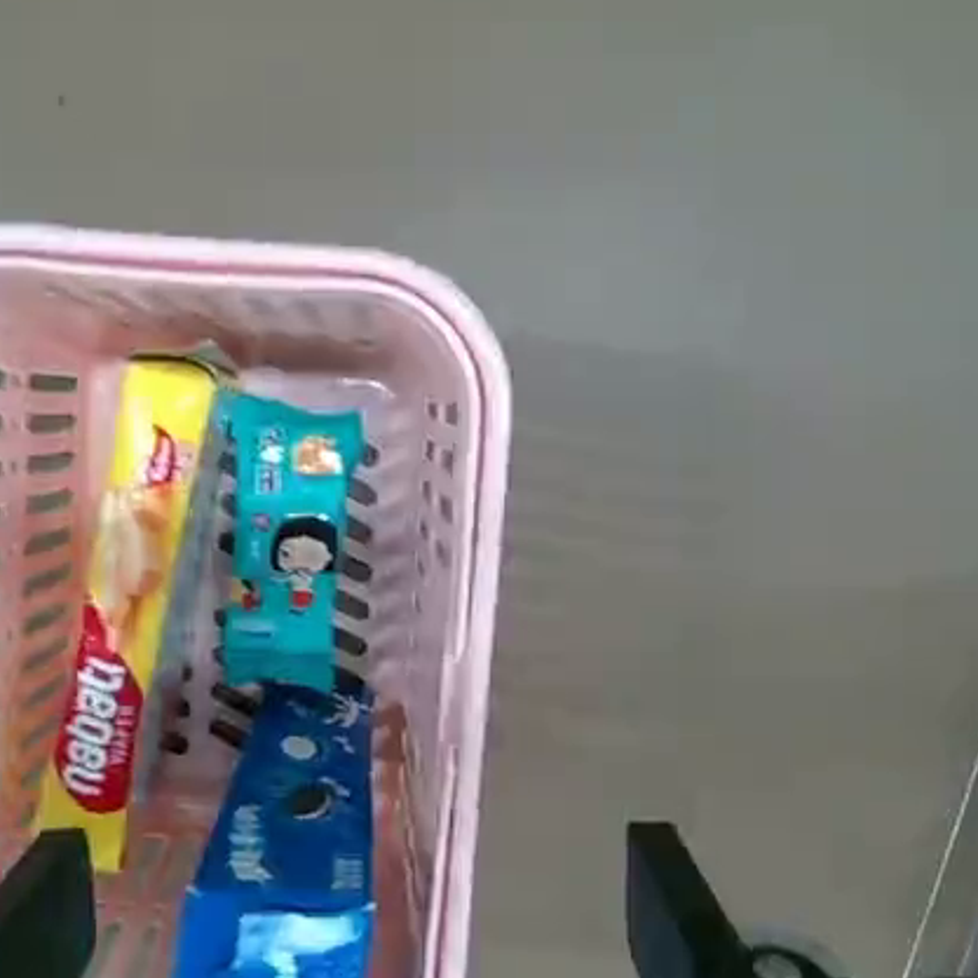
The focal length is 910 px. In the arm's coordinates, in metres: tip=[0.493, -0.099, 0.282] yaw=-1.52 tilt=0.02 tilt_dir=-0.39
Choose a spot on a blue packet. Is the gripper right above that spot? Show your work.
Blue packet: at (277, 899)
Where the gripper would land: (396, 573)
Offset right in the image ≈ -0.032 m
Offset up in the image ≈ -0.067 m
Image right, in the arm's axes = (cos(yaw), sin(yaw)) = (cos(-1.52), sin(-1.52)) = (0.051, -0.999)
Image up, in the arm's axes = (-sin(yaw), cos(yaw)) = (0.999, 0.051)
Move = offset right · image right + offset up · image up = -0.032 · (0.051, -0.999) + (-0.067) · (0.999, 0.051) = (-0.069, 0.029) m
New position = tip + move = (0.493, -0.099) + (-0.069, 0.029) = (0.424, -0.070) m
Length of the move = √((-0.069)² + 0.029²) = 0.075 m
Lined up (within 0.02 m)? 0.075 ≥ 0.02, so no
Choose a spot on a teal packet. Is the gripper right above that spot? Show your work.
Teal packet: at (287, 542)
Where the gripper would land: (396, 573)
Offset right in the image ≈ -0.046 m
Offset up in the image ≈ 0.020 m
Image right, in the arm's axes = (cos(yaw), sin(yaw)) = (cos(-1.52), sin(-1.52)) = (0.051, -0.999)
Image up, in the arm's axes = (-sin(yaw), cos(yaw)) = (0.999, 0.051)
Move = offset right · image right + offset up · image up = -0.046 · (0.051, -0.999) + 0.020 · (0.999, 0.051) = (0.018, 0.047) m
New position = tip + move = (0.493, -0.099) + (0.018, 0.047) = (0.511, -0.052) m
Length of the move = √(0.018² + 0.047²) = 0.050 m
Lined up (within 0.02 m)? 0.050 ≥ 0.02, so no
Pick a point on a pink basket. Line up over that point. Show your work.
Pink basket: at (463, 559)
Where the gripper would land: (396, 573)
Offset right in the image ≈ 0.023 m
Offset up in the image ≈ 0.029 m
Image right, in the arm's axes = (cos(yaw), sin(yaw)) = (cos(-1.52), sin(-1.52)) = (0.051, -0.999)
Image up, in the arm's axes = (-sin(yaw), cos(yaw)) = (0.999, 0.051)
Move = offset right · image right + offset up · image up = 0.023 · (0.051, -0.999) + 0.029 · (0.999, 0.051) = (0.030, -0.021) m
New position = tip + move = (0.493, -0.099) + (0.030, -0.021) = (0.523, -0.120) m
Length of the move = √(0.030² + (-0.021)²) = 0.037 m
Lined up already (within 0.02 m)? 0.037 ≥ 0.02, so no
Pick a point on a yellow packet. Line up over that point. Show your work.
Yellow packet: at (118, 678)
Where the gripper would land: (396, 573)
Offset right in the image ≈ -0.102 m
Offset up in the image ≈ -0.023 m
Image right, in the arm's axes = (cos(yaw), sin(yaw)) = (cos(-1.52), sin(-1.52)) = (0.051, -0.999)
Image up, in the arm's axes = (-sin(yaw), cos(yaw)) = (0.999, 0.051)
Move = offset right · image right + offset up · image up = -0.102 · (0.051, -0.999) + (-0.023) · (0.999, 0.051) = (-0.028, 0.101) m
New position = tip + move = (0.493, -0.099) + (-0.028, 0.101) = (0.465, 0.002) m
Length of the move = √((-0.028)² + 0.101²) = 0.105 m
Lined up already (within 0.02 m)? 0.105 ≥ 0.02, so no
